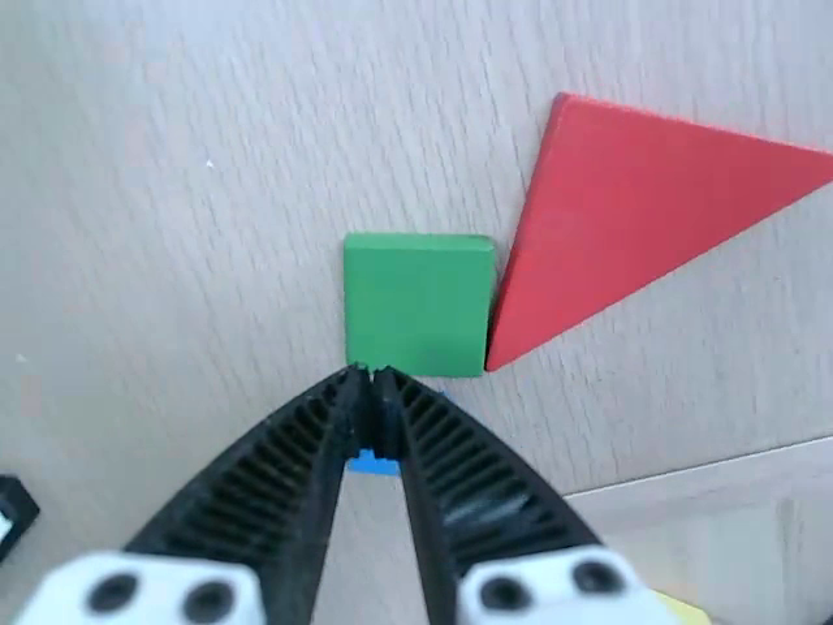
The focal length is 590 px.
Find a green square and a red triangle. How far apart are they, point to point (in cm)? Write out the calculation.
Green square: at (421, 302), depth ≈ 14.6 cm
Red triangle: at (644, 210), depth ≈ 13.7 cm
Offset in the image plane ≈ 5.6 cm
Depth offset = 14.6 - 13.7 = 0.9 cm
Total distance = √(offset in the image plane² + depth offset²) = √(5.6² + 0.9²) = 5.7 cm
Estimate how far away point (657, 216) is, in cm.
13.8
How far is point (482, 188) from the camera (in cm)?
14.2
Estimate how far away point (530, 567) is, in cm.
7.7
